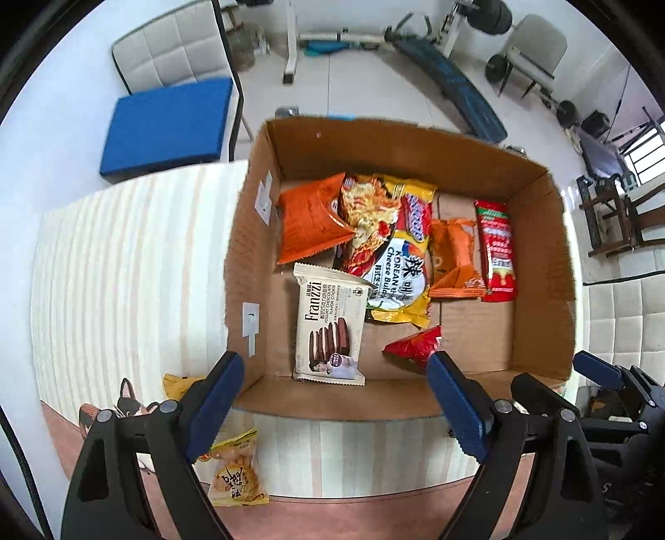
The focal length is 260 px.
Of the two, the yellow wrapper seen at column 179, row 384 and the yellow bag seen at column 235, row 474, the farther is the yellow wrapper.
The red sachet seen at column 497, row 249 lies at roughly 275mm from the camera.
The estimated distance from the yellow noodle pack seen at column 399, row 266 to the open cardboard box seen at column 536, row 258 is 185mm.
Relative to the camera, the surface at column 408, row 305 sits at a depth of 261mm.
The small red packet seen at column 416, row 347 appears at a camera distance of 238mm.
